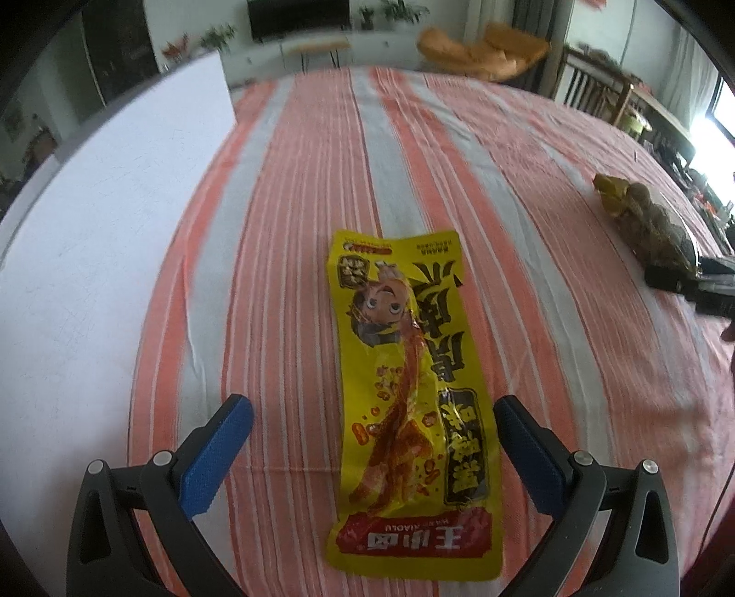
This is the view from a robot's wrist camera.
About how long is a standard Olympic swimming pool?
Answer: A standard Olympic swimming pool is 50 metres long.
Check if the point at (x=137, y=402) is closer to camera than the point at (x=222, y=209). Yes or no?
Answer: yes
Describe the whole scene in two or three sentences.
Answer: A yellow snack packet with a cartoon face and a red band lies on a table covered with a striped pink and white cloth, between the two blue-padded fingers of a gripper. Another package sits farther back on the right, near part of a dark device. Behind the table is a room with plants, a dark screen and a bright window.
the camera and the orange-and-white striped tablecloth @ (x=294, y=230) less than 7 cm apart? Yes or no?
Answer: no
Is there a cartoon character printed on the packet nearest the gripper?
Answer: Yes, there is a cartoon character on it.
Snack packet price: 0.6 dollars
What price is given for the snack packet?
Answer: 0.6 dollars
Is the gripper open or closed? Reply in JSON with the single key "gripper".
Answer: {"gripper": "open"}
